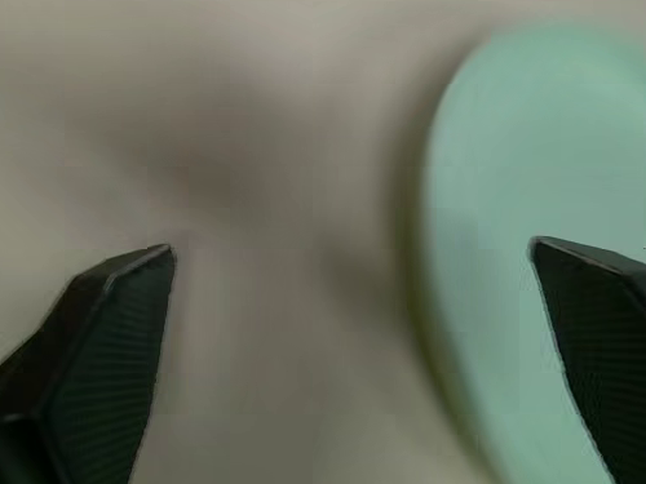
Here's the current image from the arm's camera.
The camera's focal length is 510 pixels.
### In this image, which is closer: the point at (374, 107) or the point at (202, 322)?
the point at (202, 322)

### Depth-wise, which is further back, the point at (74, 334) or the point at (565, 315)?
the point at (565, 315)

### How far from the camera would you say the point at (127, 403) is?
around 7.5 cm

### How far is the point at (622, 467) from where the picture was taken?
around 7.6 cm

### What's the camera depth reading for the point at (141, 396)?
around 8.0 cm

### Based on this photo, what's the distance between the point at (202, 322) and the point at (622, 467)?
around 7.8 cm

